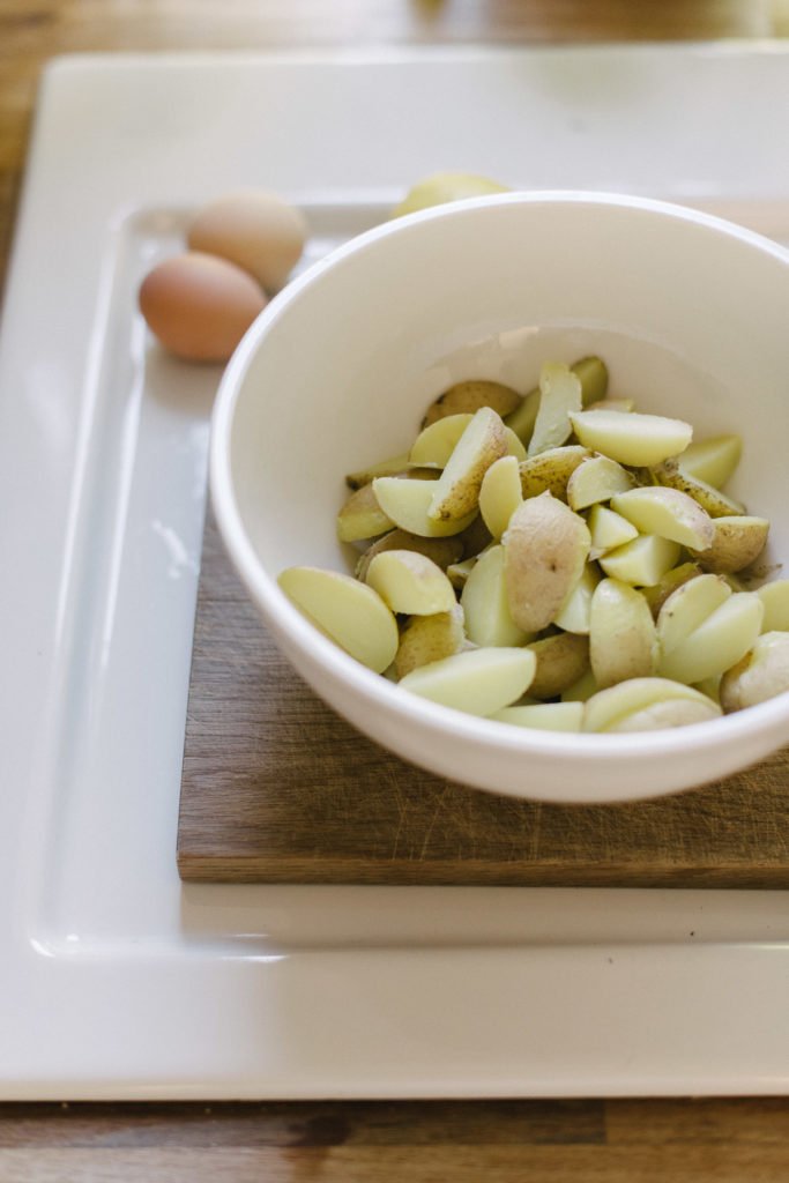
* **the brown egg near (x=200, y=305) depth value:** 32.4 in
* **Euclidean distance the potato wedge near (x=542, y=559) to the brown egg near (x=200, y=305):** 9.4 in
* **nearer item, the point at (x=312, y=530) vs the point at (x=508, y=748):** the point at (x=508, y=748)
